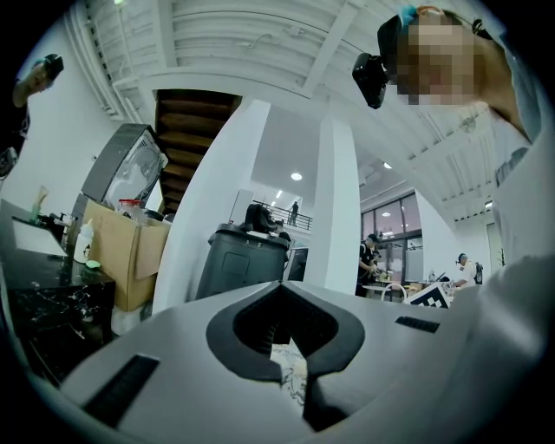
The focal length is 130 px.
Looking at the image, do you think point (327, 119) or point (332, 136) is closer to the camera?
point (332, 136)

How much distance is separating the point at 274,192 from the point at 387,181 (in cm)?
547.8

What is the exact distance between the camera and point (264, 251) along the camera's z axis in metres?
0.850

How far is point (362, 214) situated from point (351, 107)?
694.9 cm

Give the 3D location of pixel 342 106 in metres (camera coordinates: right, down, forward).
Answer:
(0.715, -1.283, 1.114)

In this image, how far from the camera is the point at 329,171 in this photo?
81.7cm

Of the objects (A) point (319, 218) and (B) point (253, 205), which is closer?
(A) point (319, 218)

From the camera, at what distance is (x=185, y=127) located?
139.8 cm

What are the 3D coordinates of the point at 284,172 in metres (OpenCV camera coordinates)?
(0.242, -2.187, 5.798)

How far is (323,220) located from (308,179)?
559.8 centimetres

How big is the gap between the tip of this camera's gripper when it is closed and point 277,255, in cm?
80.8

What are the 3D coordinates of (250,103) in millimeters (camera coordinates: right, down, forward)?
(-292, -1191, 1064)

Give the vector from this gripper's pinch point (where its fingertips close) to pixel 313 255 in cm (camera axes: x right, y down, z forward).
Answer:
(19.9, 16.0, 64.2)

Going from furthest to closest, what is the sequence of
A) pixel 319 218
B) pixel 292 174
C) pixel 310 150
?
pixel 292 174, pixel 310 150, pixel 319 218

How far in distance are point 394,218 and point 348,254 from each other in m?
6.370

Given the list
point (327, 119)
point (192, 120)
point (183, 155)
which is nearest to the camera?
point (327, 119)

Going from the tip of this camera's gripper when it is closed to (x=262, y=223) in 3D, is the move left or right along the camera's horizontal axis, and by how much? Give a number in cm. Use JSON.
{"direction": "left", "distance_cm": 12.6}

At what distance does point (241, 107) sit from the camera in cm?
102.0

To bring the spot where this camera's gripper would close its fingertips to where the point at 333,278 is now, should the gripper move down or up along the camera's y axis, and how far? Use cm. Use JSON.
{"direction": "down", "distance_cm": 23.4}

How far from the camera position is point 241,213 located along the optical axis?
208.3cm

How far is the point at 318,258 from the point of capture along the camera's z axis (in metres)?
0.683

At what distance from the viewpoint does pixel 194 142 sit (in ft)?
4.938

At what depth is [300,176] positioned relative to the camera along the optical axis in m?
5.828

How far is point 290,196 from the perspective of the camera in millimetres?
7157

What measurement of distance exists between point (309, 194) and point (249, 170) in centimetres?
467.3

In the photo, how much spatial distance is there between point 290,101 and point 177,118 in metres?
1.590
